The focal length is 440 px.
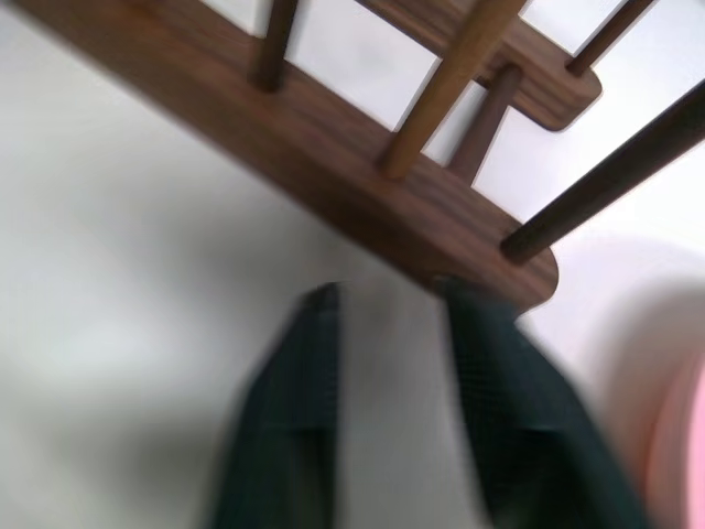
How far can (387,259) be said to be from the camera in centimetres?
12.5

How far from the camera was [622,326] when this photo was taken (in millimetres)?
144

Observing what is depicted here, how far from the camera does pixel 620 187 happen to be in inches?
3.27

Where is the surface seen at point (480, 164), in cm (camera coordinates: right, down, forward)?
(4.1, -3.0, 13.2)

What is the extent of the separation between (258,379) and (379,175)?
0.061 meters

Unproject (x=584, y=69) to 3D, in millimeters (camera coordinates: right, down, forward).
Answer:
(97, -79, 175)

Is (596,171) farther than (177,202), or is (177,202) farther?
(177,202)

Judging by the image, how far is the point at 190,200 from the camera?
12.1 centimetres

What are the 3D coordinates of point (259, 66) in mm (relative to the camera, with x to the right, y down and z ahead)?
(-21, -48, 105)

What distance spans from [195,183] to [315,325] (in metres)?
0.068

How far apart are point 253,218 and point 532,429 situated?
0.091 meters

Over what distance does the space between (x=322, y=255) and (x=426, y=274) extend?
0.100 feet

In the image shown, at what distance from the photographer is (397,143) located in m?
0.102

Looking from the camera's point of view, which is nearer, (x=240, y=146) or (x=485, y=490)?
(x=485, y=490)

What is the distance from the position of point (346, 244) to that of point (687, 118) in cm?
8.2

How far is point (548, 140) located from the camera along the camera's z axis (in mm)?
188

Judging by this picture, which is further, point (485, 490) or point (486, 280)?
point (486, 280)

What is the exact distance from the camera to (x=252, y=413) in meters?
0.064

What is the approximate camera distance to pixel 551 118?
18.7 cm

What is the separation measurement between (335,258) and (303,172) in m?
0.027

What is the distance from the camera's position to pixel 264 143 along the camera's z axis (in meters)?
0.115
